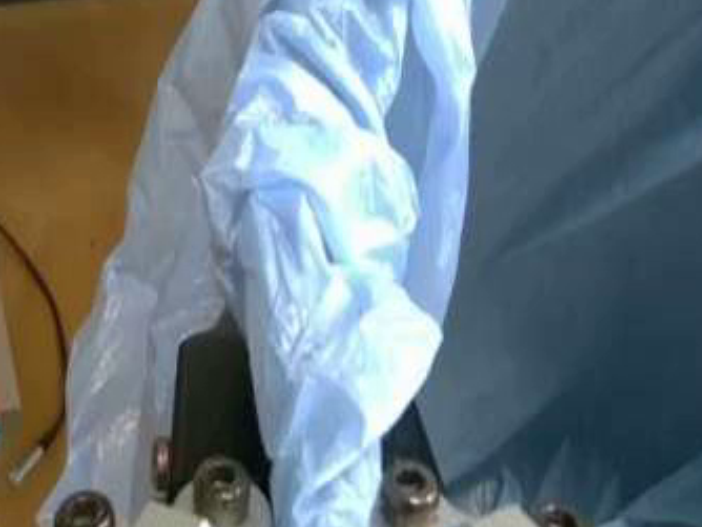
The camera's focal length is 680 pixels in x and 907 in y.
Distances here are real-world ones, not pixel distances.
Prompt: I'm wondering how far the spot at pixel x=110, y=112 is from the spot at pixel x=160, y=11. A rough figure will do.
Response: 25 centimeters.

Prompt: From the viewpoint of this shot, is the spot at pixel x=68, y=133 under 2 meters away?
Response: Yes.

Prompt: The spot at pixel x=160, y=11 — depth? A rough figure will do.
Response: 133 centimeters.

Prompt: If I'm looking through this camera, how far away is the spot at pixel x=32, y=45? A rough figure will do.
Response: 112 centimeters.

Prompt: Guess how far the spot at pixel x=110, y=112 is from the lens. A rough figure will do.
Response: 116 centimeters.

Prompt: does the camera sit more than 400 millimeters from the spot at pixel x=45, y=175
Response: Yes.

